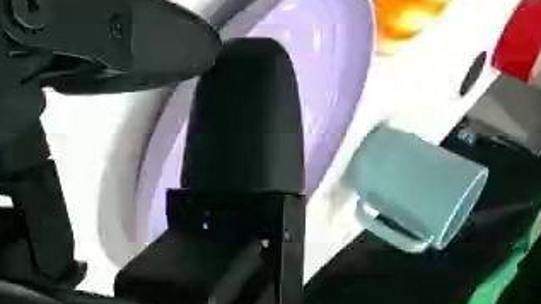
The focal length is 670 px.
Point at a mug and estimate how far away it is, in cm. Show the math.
Pixel: (412, 190)
Edges: (384, 240), (432, 144)
Apparent size = sqrt((432 - 384)^2 + (240 - 144)^2) = 107 px
Physical size: about 9.3 cm
Distance = focal length * physical size / apparent size = 670 * 9.3 / 107 = 58.2 cm
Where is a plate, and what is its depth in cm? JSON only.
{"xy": [314, 60], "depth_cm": 40.0}
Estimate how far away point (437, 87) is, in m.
0.68
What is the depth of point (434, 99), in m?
0.69
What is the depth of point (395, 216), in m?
0.57
